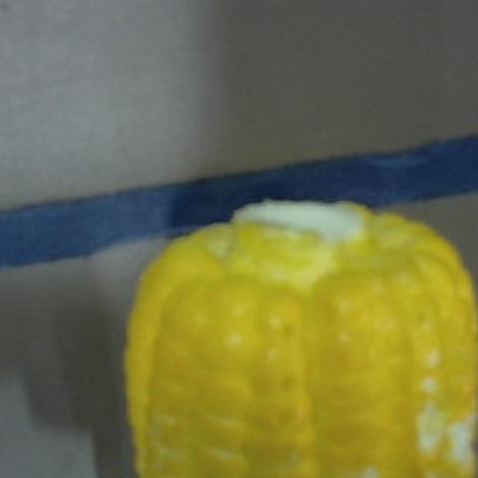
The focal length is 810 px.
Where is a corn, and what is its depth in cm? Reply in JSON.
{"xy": [305, 347], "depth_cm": 11.6}
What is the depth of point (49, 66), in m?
0.135
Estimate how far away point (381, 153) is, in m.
0.146
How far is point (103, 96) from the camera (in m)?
0.138
